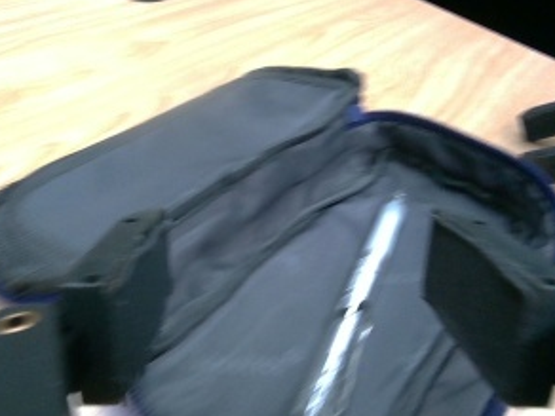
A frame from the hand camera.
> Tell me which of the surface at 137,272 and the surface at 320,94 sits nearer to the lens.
the surface at 137,272
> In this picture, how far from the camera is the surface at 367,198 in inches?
~9.3 in
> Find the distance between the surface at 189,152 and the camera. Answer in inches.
~8.5 in
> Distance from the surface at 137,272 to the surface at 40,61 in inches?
~11.4 in
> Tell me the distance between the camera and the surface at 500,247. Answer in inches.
~3.2 in
